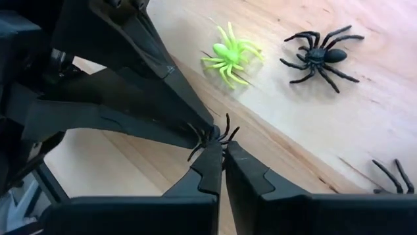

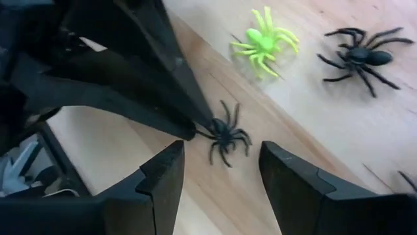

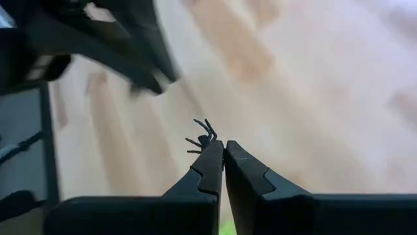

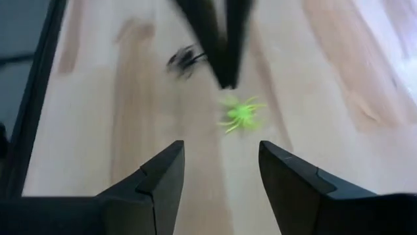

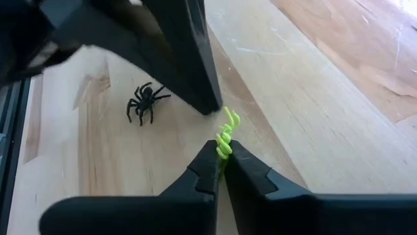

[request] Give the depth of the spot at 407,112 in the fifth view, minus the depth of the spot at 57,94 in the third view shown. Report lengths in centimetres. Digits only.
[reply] -22.4
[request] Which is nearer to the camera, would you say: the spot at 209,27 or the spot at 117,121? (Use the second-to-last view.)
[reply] spot at 209,27
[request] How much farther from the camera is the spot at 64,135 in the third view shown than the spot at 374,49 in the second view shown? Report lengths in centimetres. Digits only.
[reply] 18.1
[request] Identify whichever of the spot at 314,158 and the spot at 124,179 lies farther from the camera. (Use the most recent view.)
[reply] spot at 124,179
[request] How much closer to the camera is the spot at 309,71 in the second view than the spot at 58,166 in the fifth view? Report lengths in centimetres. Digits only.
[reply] 3.5
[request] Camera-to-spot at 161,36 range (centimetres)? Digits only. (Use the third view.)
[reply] 13.7
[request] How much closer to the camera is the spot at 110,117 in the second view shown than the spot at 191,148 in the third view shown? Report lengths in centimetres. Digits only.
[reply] 5.2
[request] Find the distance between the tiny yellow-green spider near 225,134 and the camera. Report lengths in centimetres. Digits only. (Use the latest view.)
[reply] 10.2
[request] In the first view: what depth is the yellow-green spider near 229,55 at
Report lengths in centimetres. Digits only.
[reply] 10.9
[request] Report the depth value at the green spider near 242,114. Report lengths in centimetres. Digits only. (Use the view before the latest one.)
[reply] 15.3
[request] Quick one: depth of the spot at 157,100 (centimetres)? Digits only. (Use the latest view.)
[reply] 12.8
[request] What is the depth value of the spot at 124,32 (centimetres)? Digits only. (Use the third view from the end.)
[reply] 12.5
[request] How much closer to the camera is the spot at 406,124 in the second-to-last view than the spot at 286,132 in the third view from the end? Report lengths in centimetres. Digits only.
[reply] 4.4
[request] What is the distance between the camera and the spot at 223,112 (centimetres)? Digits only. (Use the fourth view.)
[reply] 15.5
